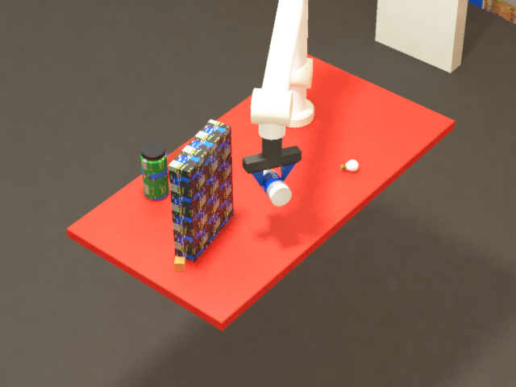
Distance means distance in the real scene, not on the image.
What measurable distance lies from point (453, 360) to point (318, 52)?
1760 mm

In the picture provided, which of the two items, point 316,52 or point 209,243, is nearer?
point 209,243

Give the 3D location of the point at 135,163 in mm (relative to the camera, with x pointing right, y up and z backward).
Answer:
(-459, 114, -4803)

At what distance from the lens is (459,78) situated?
5.192m

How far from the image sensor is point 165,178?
329.3 cm

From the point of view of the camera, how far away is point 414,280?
4.312 metres

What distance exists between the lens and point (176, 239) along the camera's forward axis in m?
3.134

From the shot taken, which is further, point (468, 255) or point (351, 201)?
point (468, 255)

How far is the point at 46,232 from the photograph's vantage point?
4.515 m

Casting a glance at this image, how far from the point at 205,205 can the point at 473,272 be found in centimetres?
152.5

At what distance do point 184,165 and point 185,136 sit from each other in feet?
6.395

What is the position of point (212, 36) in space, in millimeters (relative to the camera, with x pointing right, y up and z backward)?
(-194, 667, -5442)

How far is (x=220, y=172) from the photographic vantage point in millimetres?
3124

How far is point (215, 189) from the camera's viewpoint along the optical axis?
313.0 centimetres

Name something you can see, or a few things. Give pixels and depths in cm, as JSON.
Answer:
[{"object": "box", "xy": [201, 189], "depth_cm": 305.6}]

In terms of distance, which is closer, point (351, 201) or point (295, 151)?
point (295, 151)

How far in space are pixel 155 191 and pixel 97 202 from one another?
1370 mm

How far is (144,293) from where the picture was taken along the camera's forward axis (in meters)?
4.279
